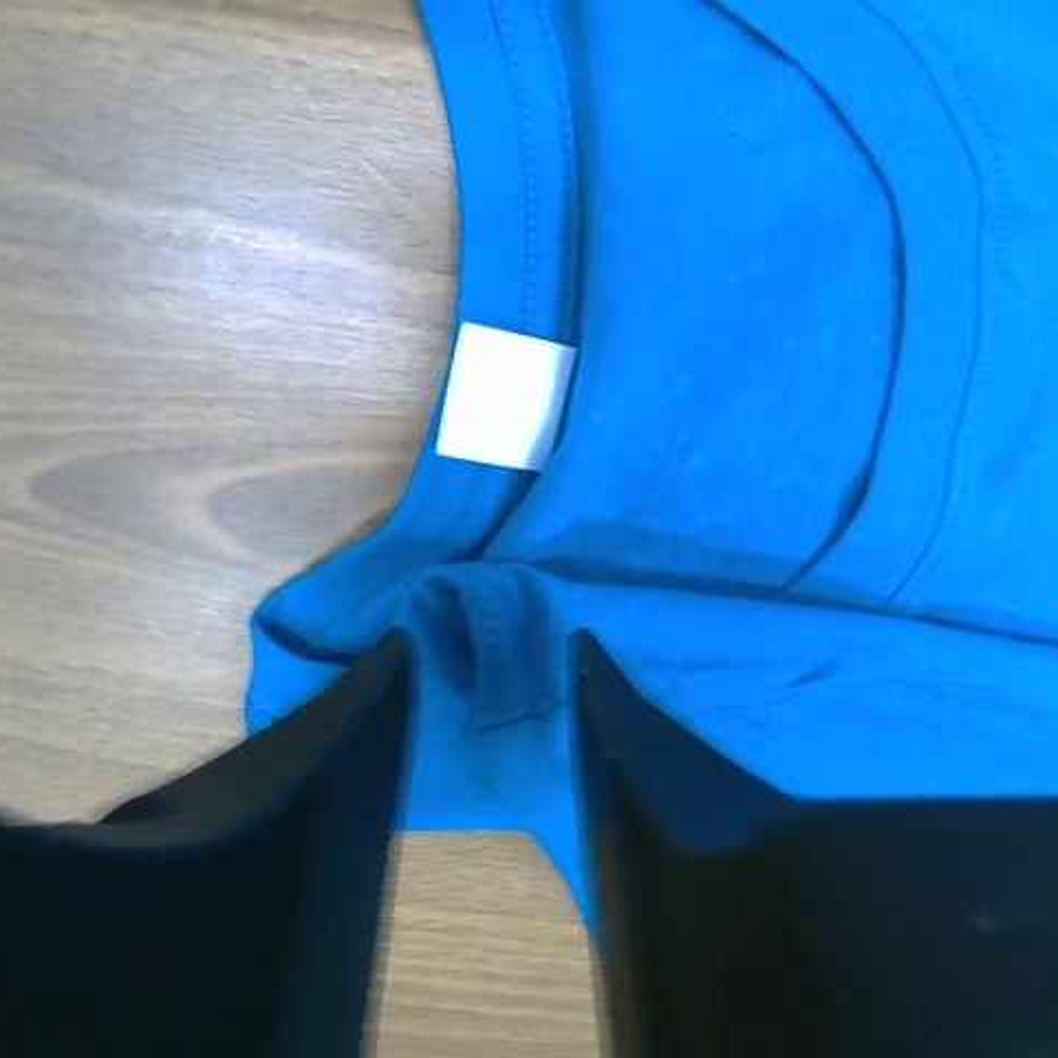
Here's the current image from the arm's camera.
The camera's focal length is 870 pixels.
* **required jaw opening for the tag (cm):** 2.2
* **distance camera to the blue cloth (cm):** 16.7
